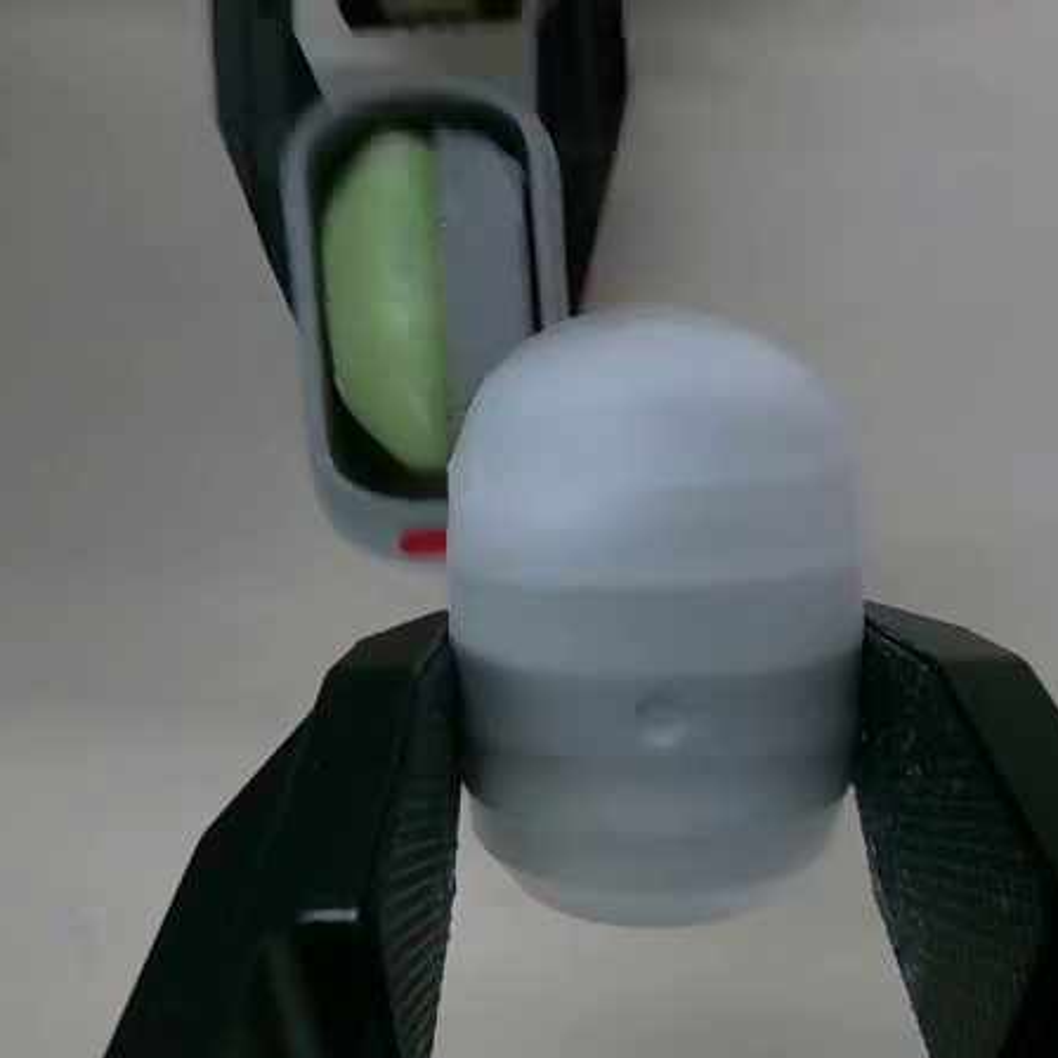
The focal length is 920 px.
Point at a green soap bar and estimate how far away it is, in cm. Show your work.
Position in the image: (383, 242)
Endpoints: (377, 136), (389, 449)
Apparent size = √((389 − 377)² + (449 − 136)²) = 313 px
True size ≈ 4.3 cm
Distance = focal length × true size ÷ apparent size = 920 × 4.3 ÷ 313 = 12.6 cm
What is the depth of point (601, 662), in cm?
8.2
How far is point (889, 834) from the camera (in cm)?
8.4
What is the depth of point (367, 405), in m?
0.126
